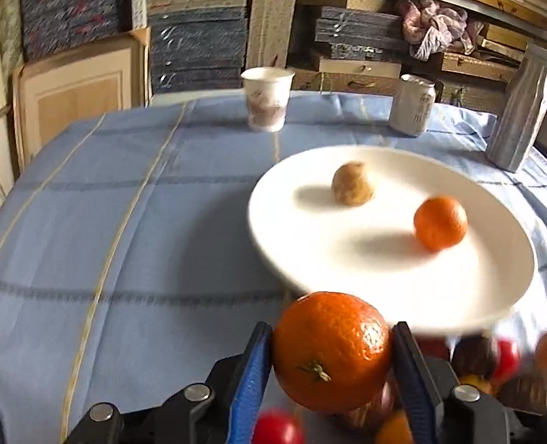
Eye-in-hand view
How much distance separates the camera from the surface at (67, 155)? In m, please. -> Maybe 0.431 meters.
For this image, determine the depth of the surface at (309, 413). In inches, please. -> The camera is 6.8 inches from the surface at (309, 413).
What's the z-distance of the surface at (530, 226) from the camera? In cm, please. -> About 31.5 centimeters.
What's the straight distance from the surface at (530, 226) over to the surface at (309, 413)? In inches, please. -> 13.6 inches
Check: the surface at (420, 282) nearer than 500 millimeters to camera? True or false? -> true
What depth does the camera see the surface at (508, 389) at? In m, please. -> 0.125 meters, roughly.
